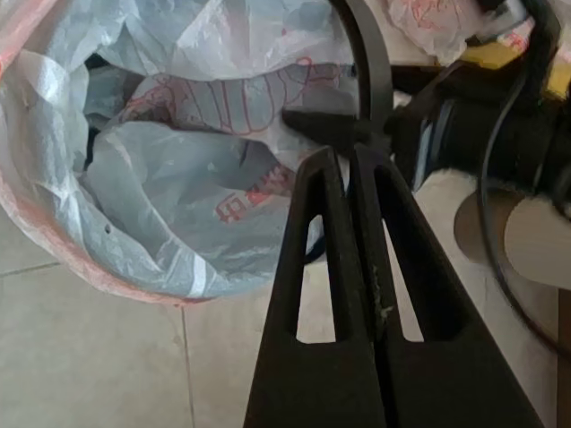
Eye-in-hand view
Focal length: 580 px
The range from the camera to point (452, 220) is 97.9 cm.
Depth comparison of point (188, 165) and point (31, 49): the farther is point (188, 165).
The photo places point (178, 412) at a depth of 72.2 cm.
From the viewpoint of this photo, point (290, 36) is 41.6 cm away.
Of the two, point (88, 12) and point (116, 166), the one nearest the camera is point (88, 12).
Taking depth into account, point (116, 166) and point (178, 412) are 40.7 cm apart.
The vector from point (452, 220) to point (290, 36) has a length of 64.3 cm.
The distance separating point (188, 165) and point (31, 49) is roughly 15.1 cm.
